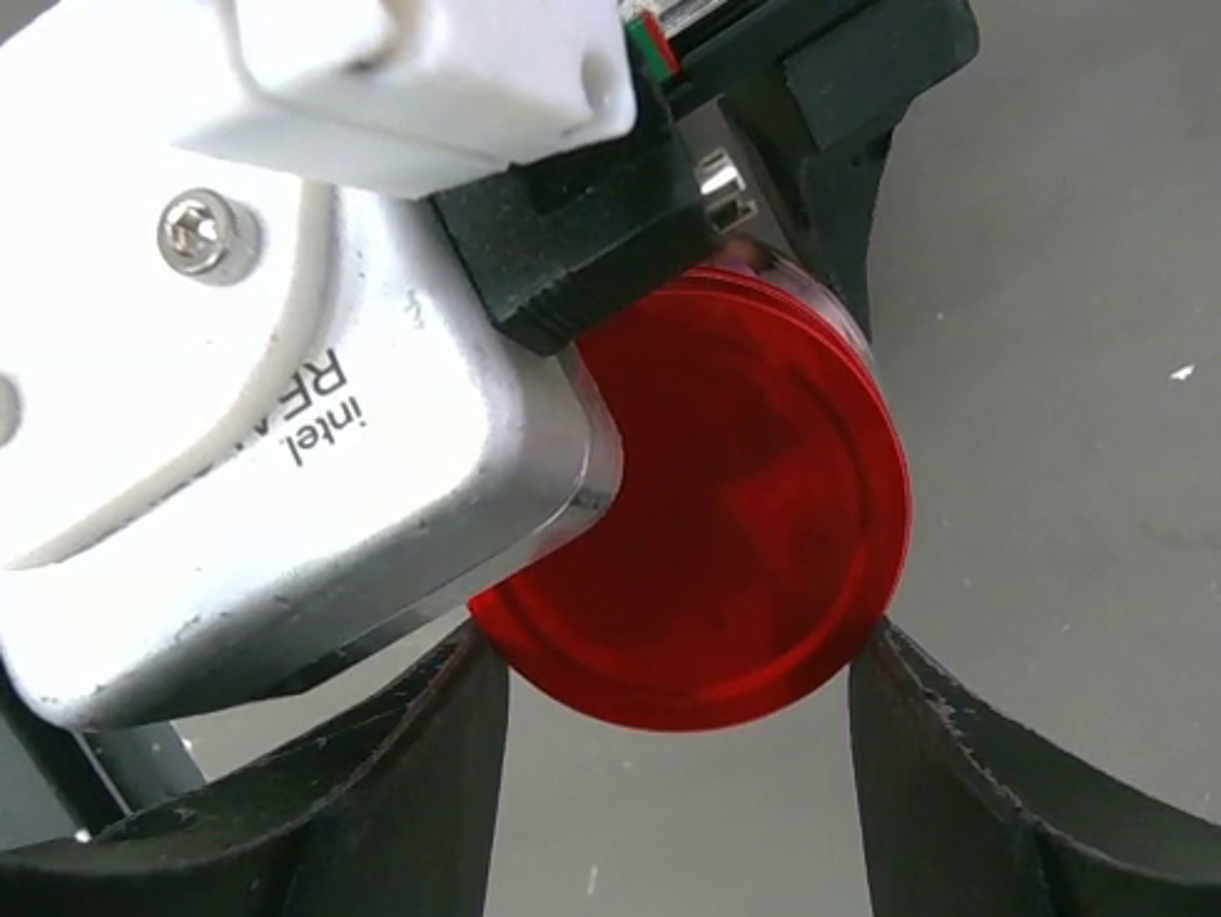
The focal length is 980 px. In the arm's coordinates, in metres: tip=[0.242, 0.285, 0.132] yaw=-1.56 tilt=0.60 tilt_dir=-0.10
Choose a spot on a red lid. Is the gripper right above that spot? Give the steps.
Red lid: at (708, 524)
Going straight down, the gripper lands at: (682, 636)
Error right in the image ≈ 0.002 m
Error up in the image ≈ 0.022 m
Image right, in the arm's axes = (cos(yaw), sin(yaw)) = (cos(-1.56), sin(-1.56)) = (0.011, -1.000)
Image up, in the arm's axes = (-sin(yaw), cos(yaw)) = (1.000, 0.011)
Move = error right × image right + error up × image up = 0.002 × (0.011, -1.000) + 0.022 × (1.000, 0.011) = (0.022, -0.002) m
New position = tip + move = (0.242, 0.285) + (0.022, -0.002) = (0.264, 0.283) m
Length of the move = √(0.022² + (-0.002)²) = 0.022 m
Lined up (within 0.02 m)? 0.022 ≥ 0.02, so no
